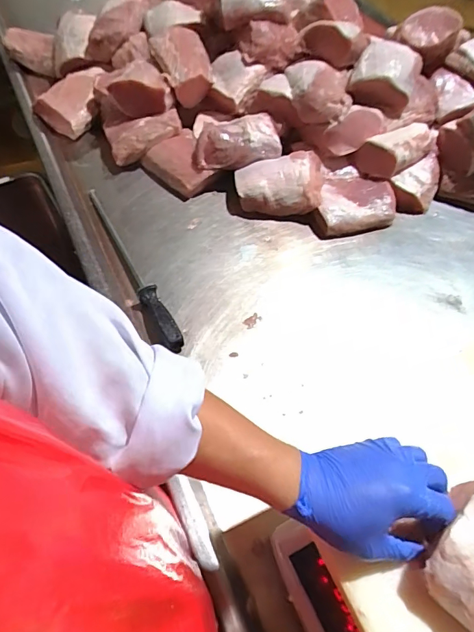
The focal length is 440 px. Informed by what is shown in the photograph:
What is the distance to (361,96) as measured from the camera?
2.867 feet

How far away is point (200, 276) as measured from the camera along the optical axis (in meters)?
0.785

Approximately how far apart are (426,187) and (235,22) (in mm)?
528

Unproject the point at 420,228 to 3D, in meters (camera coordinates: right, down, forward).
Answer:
(0.365, -0.174, 0.871)

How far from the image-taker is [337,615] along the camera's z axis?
0.450 m

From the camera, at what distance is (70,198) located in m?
0.897

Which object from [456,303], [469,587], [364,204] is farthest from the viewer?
[364,204]

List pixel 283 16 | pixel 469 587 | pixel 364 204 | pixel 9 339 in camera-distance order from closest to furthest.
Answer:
1. pixel 9 339
2. pixel 469 587
3. pixel 364 204
4. pixel 283 16

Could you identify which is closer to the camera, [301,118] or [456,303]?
[456,303]

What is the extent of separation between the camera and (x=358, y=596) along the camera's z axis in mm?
363

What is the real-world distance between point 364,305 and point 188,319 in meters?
0.308

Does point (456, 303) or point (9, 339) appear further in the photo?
point (456, 303)

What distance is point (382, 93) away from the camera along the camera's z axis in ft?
2.834

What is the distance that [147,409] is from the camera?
328mm

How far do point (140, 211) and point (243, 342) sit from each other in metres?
0.359

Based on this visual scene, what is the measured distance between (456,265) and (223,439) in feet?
2.168

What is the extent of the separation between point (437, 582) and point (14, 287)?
37.9 centimetres

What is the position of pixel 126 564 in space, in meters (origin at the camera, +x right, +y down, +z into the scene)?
(-0.066, 0.148, 0.262)

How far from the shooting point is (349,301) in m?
0.770

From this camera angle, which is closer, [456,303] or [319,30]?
[456,303]

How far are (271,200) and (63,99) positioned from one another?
56.8 centimetres

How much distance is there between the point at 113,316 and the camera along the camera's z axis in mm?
352

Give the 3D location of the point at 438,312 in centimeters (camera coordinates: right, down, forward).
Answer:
(34.9, -0.6, 75.8)
